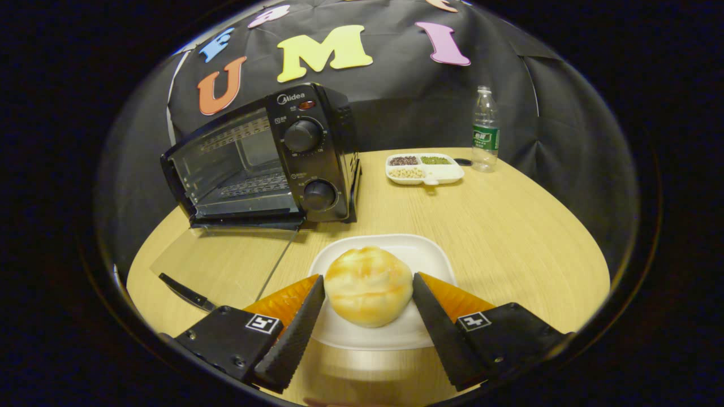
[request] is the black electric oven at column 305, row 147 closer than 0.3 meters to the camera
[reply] yes
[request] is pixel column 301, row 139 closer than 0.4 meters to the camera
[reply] yes
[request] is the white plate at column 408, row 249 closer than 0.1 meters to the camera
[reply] no
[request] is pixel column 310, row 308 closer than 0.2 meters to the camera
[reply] yes
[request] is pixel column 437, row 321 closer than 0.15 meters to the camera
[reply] yes
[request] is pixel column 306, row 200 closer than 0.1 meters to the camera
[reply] no
